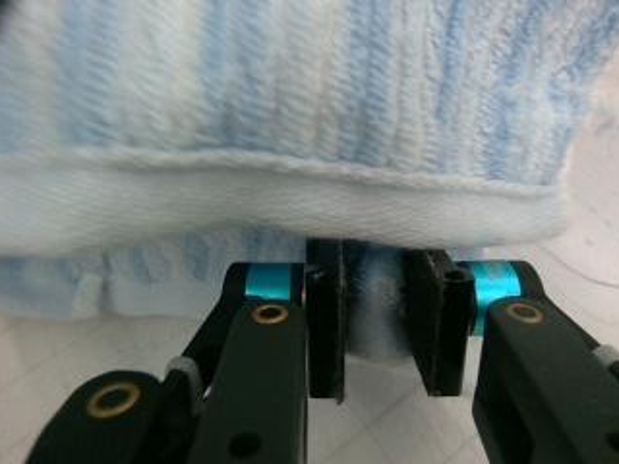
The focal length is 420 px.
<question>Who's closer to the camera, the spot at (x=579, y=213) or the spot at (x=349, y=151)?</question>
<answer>spot at (x=349, y=151)</answer>
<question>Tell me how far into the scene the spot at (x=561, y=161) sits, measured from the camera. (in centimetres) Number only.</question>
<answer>9</answer>
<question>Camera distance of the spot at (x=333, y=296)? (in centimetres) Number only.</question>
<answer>7</answer>
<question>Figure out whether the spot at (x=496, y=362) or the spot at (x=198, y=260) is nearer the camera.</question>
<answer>spot at (x=496, y=362)</answer>
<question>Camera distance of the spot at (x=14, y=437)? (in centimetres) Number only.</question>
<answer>13</answer>
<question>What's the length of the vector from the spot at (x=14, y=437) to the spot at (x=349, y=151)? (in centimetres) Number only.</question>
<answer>13</answer>
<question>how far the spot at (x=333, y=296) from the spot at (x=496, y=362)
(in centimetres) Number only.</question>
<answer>3</answer>
